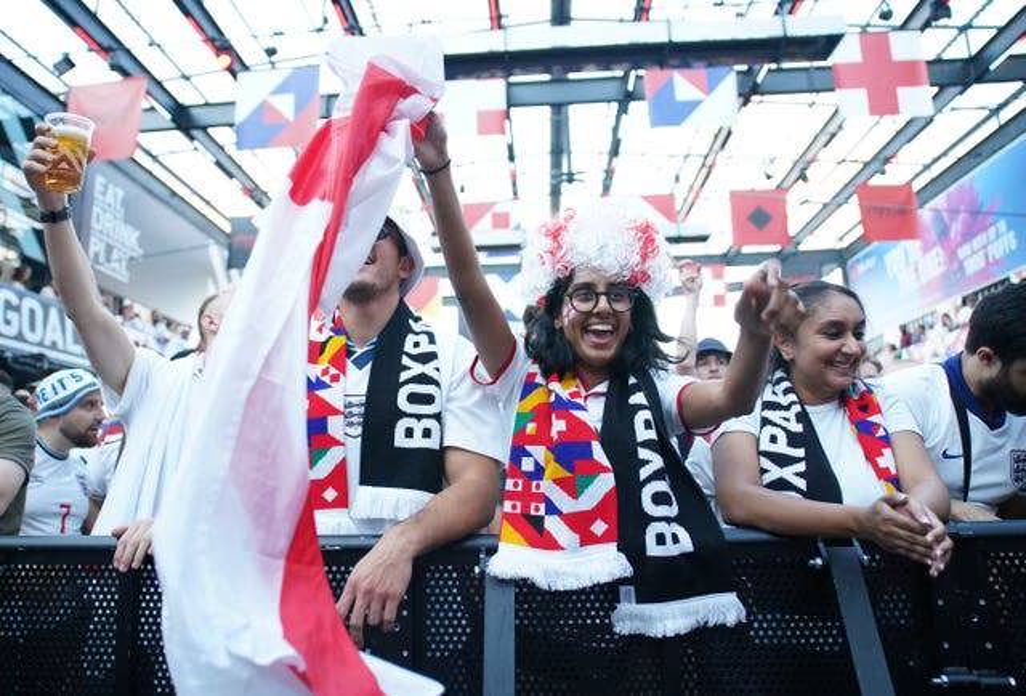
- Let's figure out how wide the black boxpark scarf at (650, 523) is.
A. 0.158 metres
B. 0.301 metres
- A.
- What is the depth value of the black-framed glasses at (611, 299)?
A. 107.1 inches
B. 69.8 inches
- B.
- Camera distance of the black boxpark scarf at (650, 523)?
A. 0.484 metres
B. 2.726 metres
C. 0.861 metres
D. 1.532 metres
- D.
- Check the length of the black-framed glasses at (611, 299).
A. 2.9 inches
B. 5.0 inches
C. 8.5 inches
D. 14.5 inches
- B.
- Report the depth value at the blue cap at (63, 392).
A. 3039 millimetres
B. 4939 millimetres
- A.
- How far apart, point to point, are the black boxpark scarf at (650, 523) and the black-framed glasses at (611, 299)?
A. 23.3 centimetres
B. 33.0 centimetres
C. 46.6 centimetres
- C.
